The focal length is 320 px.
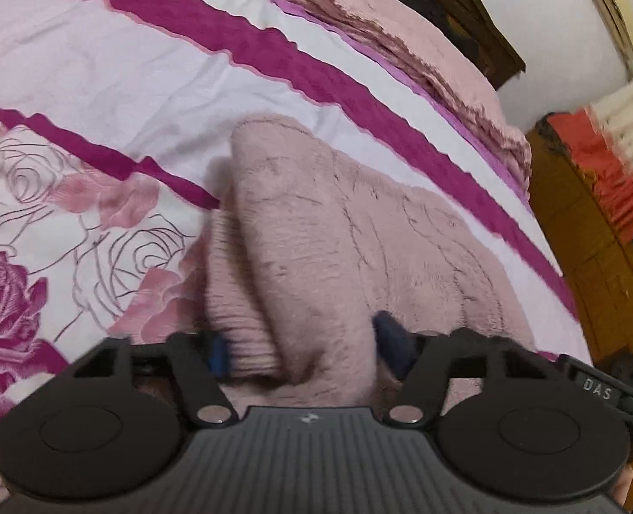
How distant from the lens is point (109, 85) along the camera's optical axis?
17.0 centimetres

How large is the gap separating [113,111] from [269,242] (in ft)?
0.472

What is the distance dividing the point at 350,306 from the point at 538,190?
2241 millimetres

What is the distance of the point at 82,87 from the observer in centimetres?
15.4

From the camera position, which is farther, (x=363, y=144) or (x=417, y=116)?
(x=417, y=116)

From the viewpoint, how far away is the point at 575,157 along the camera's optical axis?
163.1cm

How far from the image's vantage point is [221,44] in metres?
0.296

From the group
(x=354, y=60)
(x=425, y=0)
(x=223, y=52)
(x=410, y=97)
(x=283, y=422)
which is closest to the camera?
(x=283, y=422)

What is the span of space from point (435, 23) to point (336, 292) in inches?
66.96

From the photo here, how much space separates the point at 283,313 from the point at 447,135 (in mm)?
731

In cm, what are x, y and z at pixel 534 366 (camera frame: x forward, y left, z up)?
(7.3, -6.2, -3.2)

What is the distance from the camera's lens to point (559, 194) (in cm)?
160.4

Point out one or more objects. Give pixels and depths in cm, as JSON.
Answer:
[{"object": "bedsheet", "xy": [94, 99], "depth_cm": 15.6}]

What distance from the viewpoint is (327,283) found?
127 mm

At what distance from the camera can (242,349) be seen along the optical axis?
4.68 inches

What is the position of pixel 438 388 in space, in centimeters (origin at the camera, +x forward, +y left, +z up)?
(7.0, -2.9, -3.2)

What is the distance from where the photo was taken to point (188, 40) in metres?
0.264

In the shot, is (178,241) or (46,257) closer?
(46,257)
